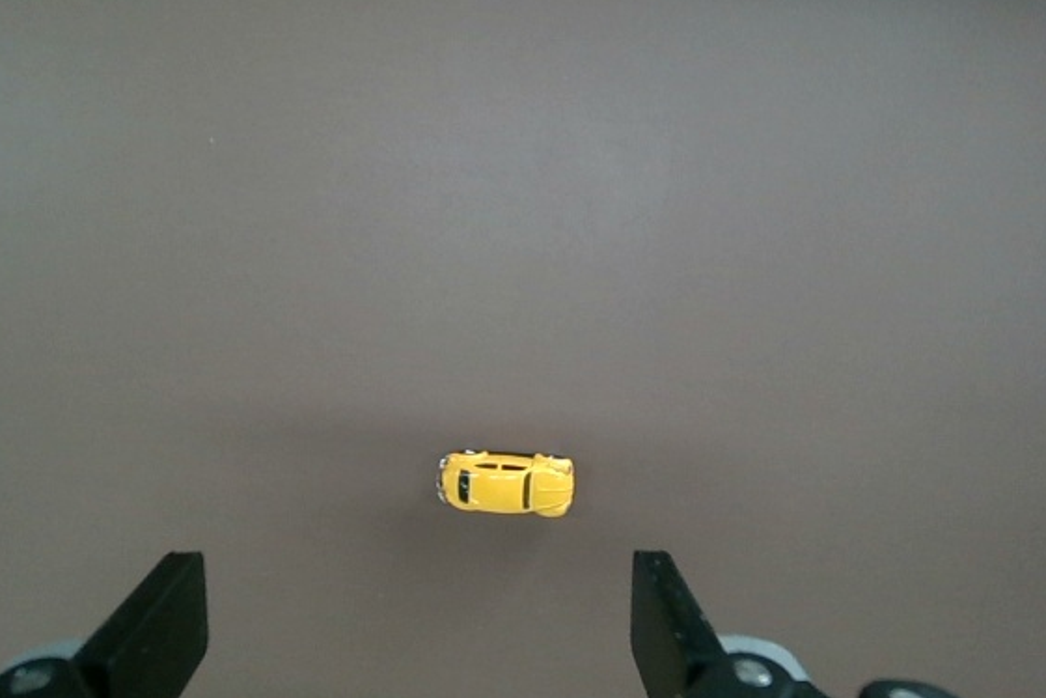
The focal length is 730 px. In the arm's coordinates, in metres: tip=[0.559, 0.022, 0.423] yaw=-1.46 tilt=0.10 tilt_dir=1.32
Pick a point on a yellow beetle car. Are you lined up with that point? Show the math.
Yellow beetle car: pixel (474, 480)
Going straight down, the gripper lands at: (502, 340)
Gap right in the picture ≈ -0.023 m
Gap up in the picture ≈ -0.106 m
Picture right, in the arm's axes = (cos(yaw), sin(yaw)) = (cos(-1.46), sin(-1.46)) = (0.111, -0.994)
Picture up, in the arm's axes = (-sin(yaw), cos(yaw)) = (0.994, 0.111)
Move = gap right · picture right + gap up · picture up = -0.023 · (0.111, -0.994) + (-0.106) · (0.994, 0.111) = (-0.108, 0.011) m
Target = tip + move = (0.559, 0.022) + (-0.108, 0.011) = (0.451, 0.033) m
Distance to move = √((-0.108)² + 0.011²) = 0.109 m
Lined up (within 0.02 m)? 0.109 ≥ 0.02, so no
